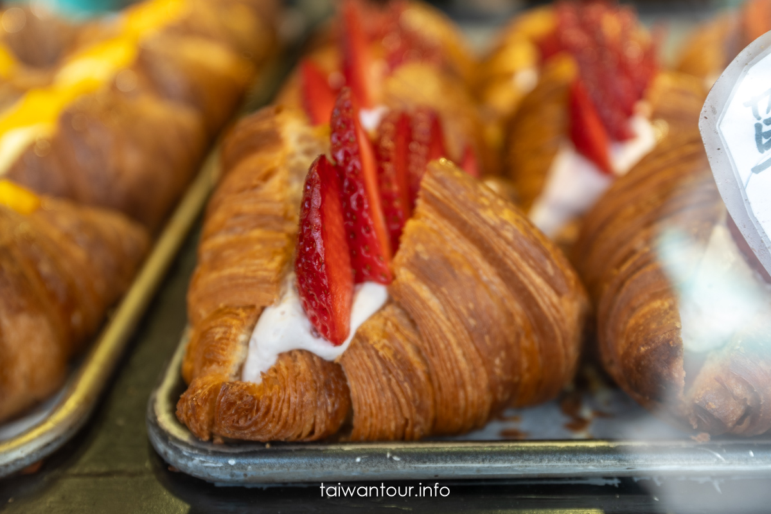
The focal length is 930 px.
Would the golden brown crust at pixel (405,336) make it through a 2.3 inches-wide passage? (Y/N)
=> N
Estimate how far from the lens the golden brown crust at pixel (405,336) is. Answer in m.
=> 0.216 meters
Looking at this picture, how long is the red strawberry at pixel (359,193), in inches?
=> 1.8 inches
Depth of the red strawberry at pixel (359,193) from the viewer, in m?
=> 0.213 meters
